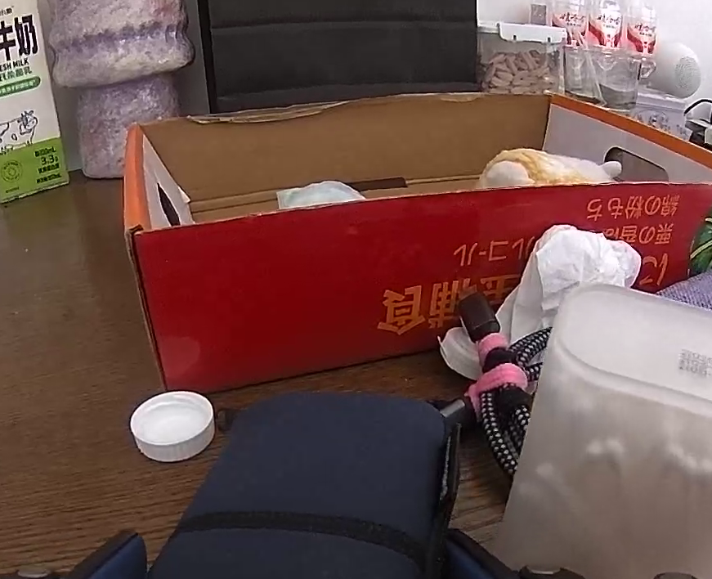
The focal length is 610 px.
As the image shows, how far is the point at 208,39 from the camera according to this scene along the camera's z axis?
0.515 meters

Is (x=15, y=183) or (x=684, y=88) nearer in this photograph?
(x=15, y=183)

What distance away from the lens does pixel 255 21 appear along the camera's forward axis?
512mm

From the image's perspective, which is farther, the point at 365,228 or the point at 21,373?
the point at 21,373

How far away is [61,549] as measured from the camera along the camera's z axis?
162 mm

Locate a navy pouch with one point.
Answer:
(313, 522)

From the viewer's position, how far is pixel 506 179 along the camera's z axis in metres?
0.309

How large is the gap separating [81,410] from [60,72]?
15.26 inches

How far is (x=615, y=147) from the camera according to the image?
1.346ft

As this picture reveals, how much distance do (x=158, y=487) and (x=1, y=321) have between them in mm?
178

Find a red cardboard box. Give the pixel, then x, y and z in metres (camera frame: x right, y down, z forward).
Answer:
(296, 285), at (-0.021, -0.002, 0.220)

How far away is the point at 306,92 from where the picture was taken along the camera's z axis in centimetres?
55.0

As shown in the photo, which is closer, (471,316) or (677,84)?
(471,316)

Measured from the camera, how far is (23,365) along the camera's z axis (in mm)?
257

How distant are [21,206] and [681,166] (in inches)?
20.78

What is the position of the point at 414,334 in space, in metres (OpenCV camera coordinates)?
(0.024, 0.018, 0.247)

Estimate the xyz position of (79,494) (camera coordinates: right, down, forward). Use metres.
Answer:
(-0.093, 0.067, 0.183)

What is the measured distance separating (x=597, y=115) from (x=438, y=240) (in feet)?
0.899

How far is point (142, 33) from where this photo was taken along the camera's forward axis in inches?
18.81
